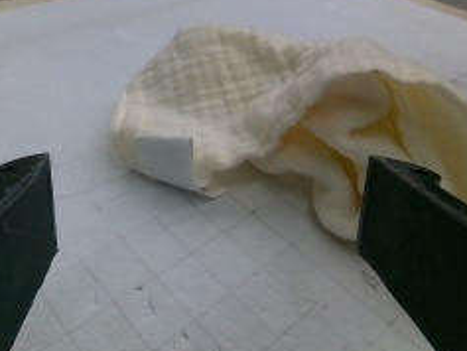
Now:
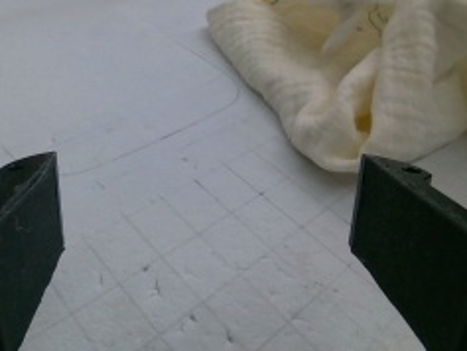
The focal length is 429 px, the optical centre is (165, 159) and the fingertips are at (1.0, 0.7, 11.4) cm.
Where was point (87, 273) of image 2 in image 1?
[83, 293]
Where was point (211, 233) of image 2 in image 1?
[204, 252]
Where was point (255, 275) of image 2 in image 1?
[246, 292]
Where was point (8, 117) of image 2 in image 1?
[8, 141]
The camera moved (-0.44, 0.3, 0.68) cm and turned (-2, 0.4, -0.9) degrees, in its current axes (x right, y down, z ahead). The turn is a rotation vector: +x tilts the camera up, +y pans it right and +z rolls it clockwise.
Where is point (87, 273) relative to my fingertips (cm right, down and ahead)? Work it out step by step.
Match in image 1: (83, 293)
Lens distortion: small
With the camera's turn undone = (83, 293) rotated by (2, -0.4, 0.9) degrees = (79, 276)
Parallax in x = 79 - 87 = -8 px, too small to triangulate
Estimated depth ≈ 15.9 cm
Right of the camera = (x - centre x) × depth / focal length = (87 - 165) × 15.9 / 429 = -2.9 cm
Down from the camera = (y - centre y) × depth / focal length = (273 - 159) × 15.9 / 429 = 4.2 cm
Offset = (right, down, depth) - fingertips = (-2.9, 4.2, 15.9) - (1.0, 0.7, 11.4) = (-3.9, 3.5, 4.5) cm
Would the fingertips close on that exact spot? no
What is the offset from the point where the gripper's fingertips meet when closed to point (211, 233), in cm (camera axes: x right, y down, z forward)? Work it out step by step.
Match in image 1: (204, 252)
Lens distortion: small
With the camera's turn undone = (204, 252) rotated by (2, -0.4, 0.9) degrees = (199, 237)
Parallax in x = 199 - 211 = -12 px
Pixels from centre = 199 - 165 = 34 px
Depth = (focal length × move right - pixels from centre × move ahead) / parallax = (429 × (-0.44) - 34 × 0.68) / (-12) = (-188.76 - 23.12) / (-12) = -211.88 / (-12) = 17.7 cm
Right of the camera = (x - centre x) × depth / focal length = (211 - 165) × 17.7 / 429 = 1.9 cm
Down from the camera = (y - centre y) × depth / focal length = (233 - 159) × 17.7 / 429 = 3.1 cm
Offset = (right, down, depth) - fingertips = (1.9, 3.1, 17.7) - (1.0, 0.7, 11.4) = (0.9, 2.4, 6.3) cm
Would the fingertips close on that exact spot? no
